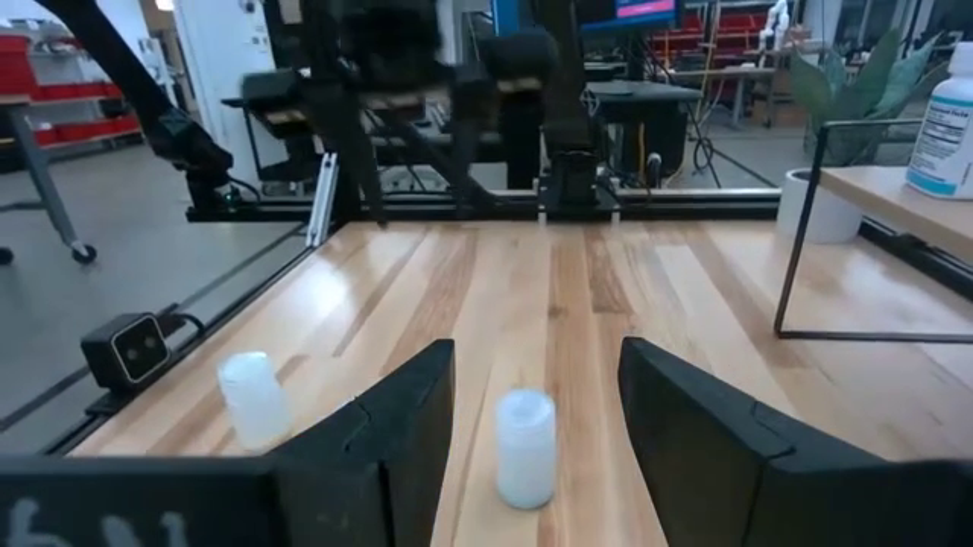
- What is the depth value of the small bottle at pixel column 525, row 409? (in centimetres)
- ~26.8 centimetres
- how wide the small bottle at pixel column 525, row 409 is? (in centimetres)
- ~3.1 centimetres
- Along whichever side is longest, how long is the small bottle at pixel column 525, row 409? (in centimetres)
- ~6.6 centimetres
